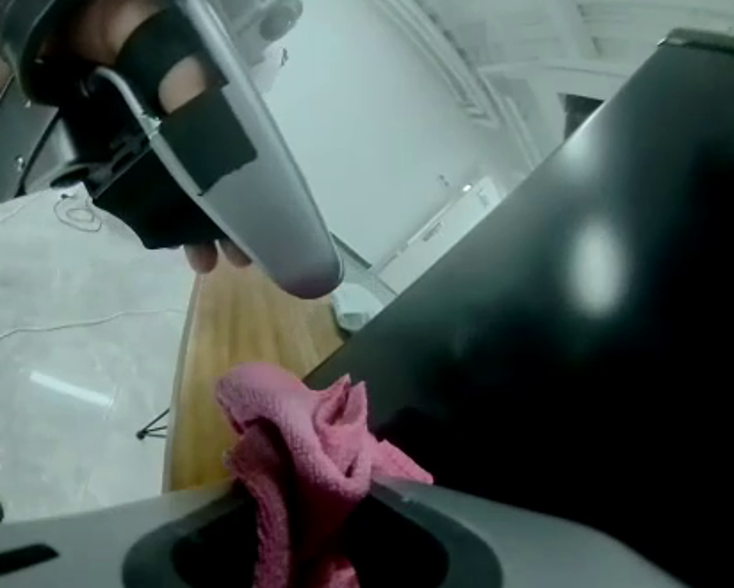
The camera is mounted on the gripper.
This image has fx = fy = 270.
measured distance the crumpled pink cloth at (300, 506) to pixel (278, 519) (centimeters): 0.8
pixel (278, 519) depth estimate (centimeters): 6.3
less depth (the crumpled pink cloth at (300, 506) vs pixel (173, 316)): crumpled pink cloth at (300, 506)
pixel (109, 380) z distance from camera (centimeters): 70.0
